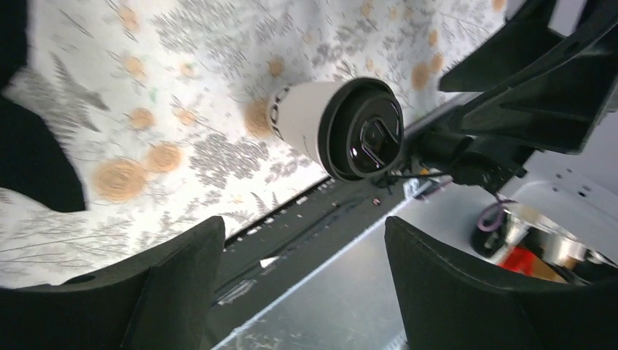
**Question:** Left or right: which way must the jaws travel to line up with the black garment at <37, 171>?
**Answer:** From what I can see, left.

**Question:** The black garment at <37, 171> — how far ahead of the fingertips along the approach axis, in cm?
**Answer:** About 6.3cm.

